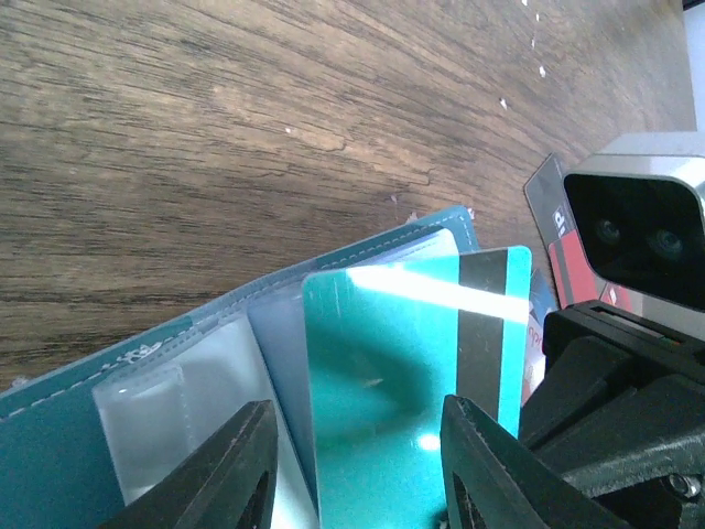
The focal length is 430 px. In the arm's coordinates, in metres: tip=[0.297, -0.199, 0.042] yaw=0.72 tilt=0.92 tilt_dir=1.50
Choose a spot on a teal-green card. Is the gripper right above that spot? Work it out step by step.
Teal-green card: at (392, 327)
Spot straight below the gripper: (359, 425)
Error right in the image ≈ 0.000 m
Error up in the image ≈ 0.021 m
Image right, in the arm's axes = (cos(yaw), sin(yaw)) = (cos(0.72), sin(0.72)) = (0.752, 0.659)
Image up, in the arm's axes = (-sin(yaw), cos(yaw)) = (-0.659, 0.752)
Move = error right * image right + error up * image up = 0.000 * (0.752, 0.659) + 0.021 * (-0.659, 0.752) = (-0.014, 0.016) m
Target = tip + move = (0.297, -0.199) + (-0.014, 0.016) = (0.283, -0.183) m
Length of the move = sqrt((-0.014)^2 + 0.016^2) = 0.021 m
Lined up (within 0.02 m)? 0.021 >= 0.02, so no
